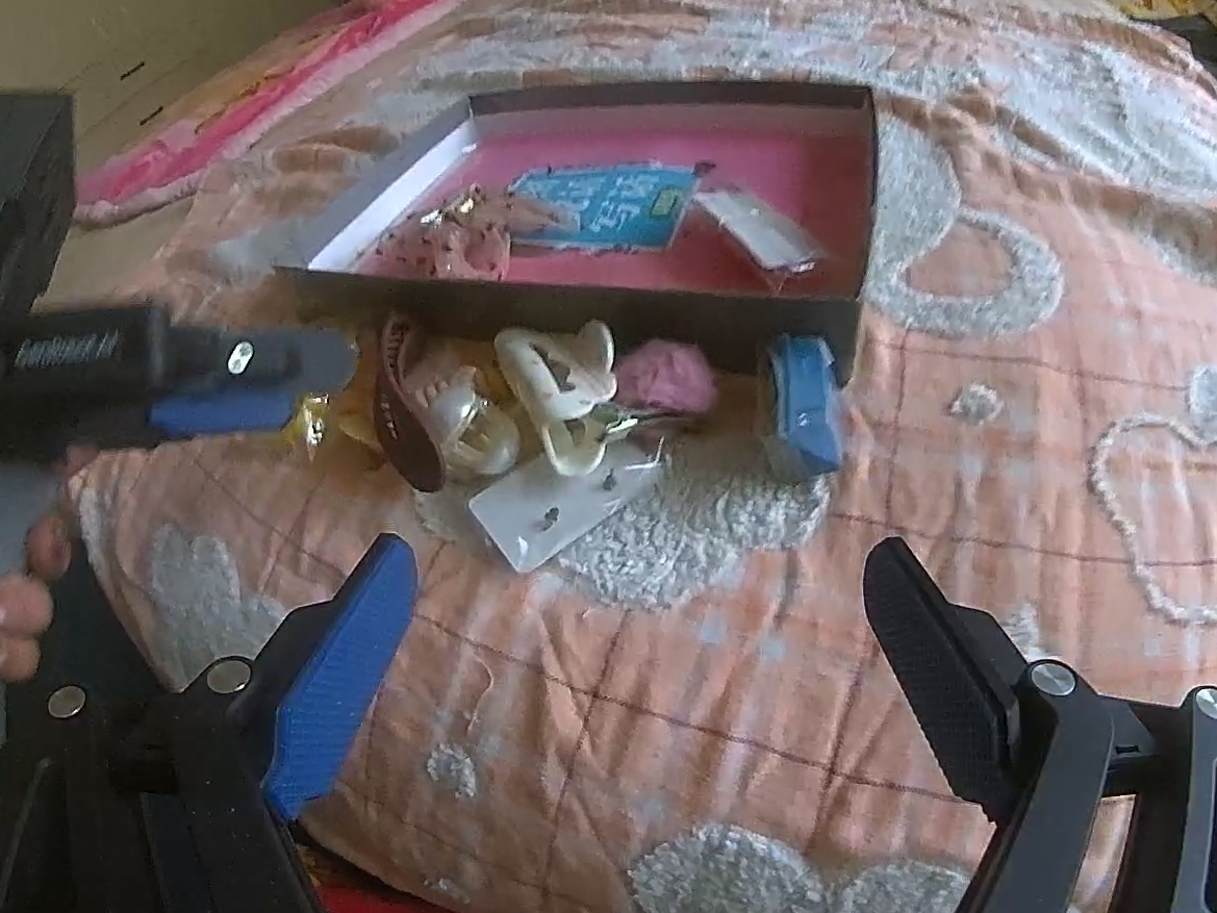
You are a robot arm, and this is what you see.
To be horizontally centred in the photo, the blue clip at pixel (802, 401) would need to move left.
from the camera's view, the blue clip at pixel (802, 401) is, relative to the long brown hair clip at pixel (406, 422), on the right.
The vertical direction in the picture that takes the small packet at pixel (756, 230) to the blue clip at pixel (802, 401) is down.
